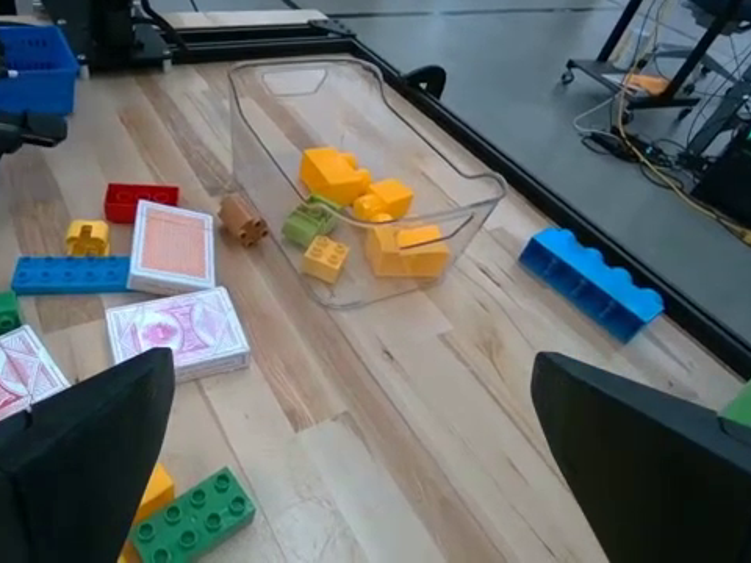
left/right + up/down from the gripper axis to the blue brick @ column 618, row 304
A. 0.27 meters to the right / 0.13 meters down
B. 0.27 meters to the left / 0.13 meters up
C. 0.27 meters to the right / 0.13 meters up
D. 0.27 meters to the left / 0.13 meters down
A. 0.27 meters to the right / 0.13 meters down

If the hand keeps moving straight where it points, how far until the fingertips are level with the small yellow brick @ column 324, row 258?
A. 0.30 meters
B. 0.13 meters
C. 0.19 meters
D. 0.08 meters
A. 0.30 meters

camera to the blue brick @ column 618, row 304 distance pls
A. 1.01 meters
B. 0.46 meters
B. 0.46 meters

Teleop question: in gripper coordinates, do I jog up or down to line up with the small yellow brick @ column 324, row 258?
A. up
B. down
B. down

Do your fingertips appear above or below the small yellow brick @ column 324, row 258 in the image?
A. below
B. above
A. below

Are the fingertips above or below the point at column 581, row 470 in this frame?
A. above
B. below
A. above

